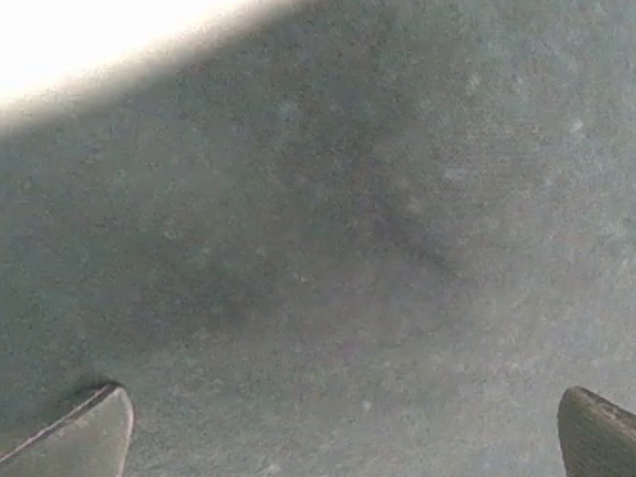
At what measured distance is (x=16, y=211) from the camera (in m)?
0.125

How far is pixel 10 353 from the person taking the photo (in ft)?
0.440

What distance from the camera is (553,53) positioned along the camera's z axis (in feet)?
0.463

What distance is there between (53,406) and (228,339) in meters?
0.035

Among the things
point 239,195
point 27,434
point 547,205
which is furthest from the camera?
point 547,205

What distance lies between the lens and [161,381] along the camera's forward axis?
14.4 cm

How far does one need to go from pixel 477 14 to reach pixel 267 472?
0.346 feet

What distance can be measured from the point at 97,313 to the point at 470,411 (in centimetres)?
9.2

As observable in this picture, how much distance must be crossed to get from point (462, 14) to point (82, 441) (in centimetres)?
10.0

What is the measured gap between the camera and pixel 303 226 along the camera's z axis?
14.2 cm

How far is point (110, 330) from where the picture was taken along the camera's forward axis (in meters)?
0.136

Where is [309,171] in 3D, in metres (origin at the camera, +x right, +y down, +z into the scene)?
(-0.001, -0.012, 0.137)

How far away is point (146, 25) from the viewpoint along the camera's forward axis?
119mm

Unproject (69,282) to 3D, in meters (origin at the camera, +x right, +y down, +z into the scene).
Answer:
(-0.044, 0.008, 0.133)

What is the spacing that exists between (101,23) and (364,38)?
4.3cm

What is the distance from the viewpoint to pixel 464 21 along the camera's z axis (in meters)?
0.133

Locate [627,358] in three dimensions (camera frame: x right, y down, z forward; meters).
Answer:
(0.079, 0.031, 0.185)

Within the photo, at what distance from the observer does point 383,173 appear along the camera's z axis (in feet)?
0.465

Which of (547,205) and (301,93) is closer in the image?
(301,93)

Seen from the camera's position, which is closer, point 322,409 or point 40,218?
point 40,218

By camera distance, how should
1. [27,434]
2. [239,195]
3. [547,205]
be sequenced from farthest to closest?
[547,205]
[239,195]
[27,434]

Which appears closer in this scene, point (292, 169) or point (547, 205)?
point (292, 169)
